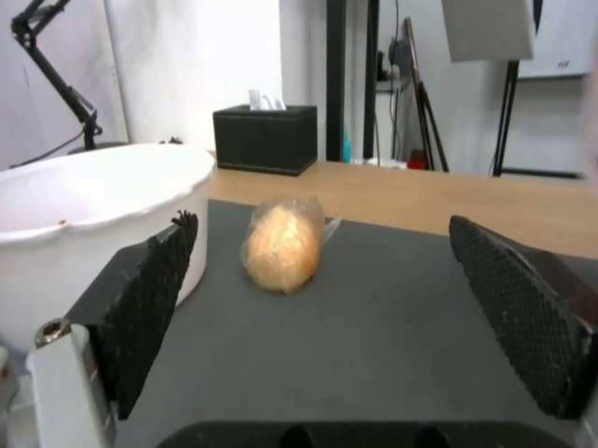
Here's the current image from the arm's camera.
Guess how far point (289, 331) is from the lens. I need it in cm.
about 27.3cm
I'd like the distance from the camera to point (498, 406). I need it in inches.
about 8.2in
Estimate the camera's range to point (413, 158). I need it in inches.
about 104.6in
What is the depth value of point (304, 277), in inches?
about 12.3in
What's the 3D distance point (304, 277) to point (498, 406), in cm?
about 17.7cm
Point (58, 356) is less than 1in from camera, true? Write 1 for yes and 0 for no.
0
